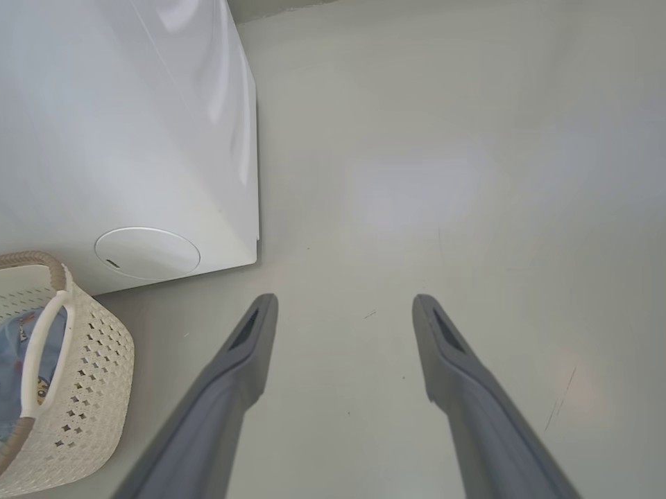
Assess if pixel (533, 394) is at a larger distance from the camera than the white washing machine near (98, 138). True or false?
true
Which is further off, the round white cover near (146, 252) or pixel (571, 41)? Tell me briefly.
Pixel (571, 41), by depth.
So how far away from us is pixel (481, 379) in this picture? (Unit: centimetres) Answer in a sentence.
It's roughly 7.3 cm from the lens.
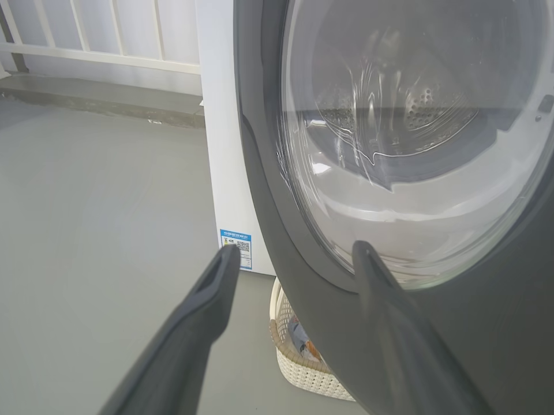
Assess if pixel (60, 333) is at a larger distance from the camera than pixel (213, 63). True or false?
true
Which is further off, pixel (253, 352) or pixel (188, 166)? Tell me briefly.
Pixel (188, 166), by depth.
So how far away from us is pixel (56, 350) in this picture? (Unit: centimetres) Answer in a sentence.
It's roughly 51.3 cm from the lens.
